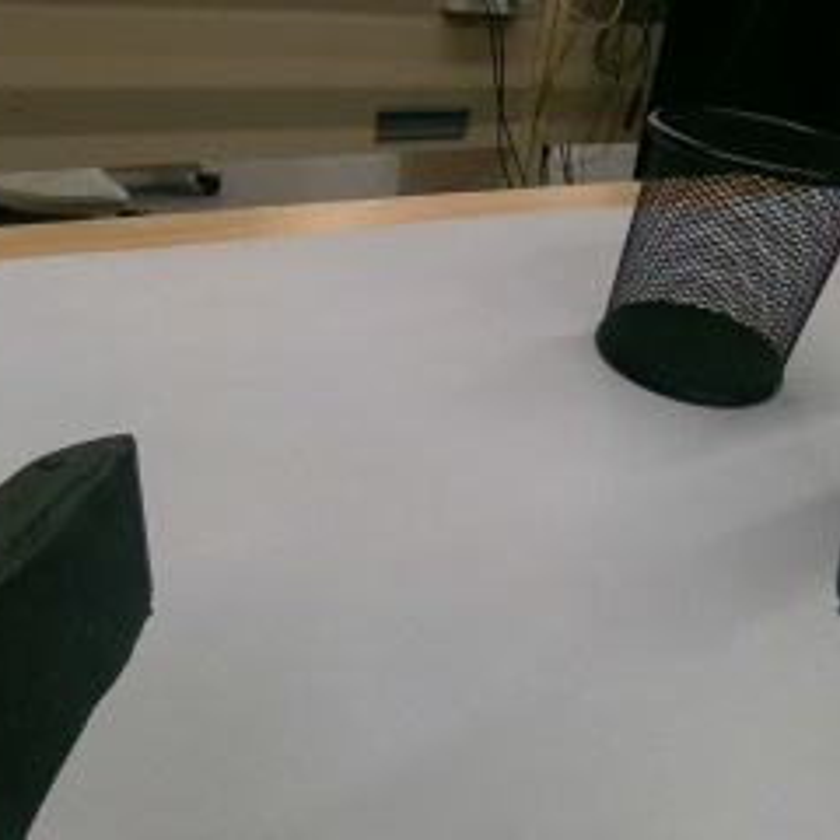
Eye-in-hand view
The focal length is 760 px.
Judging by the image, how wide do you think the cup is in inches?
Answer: Just about 3.0 inches.
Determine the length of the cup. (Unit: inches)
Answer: I'd guess 4.8 inches.
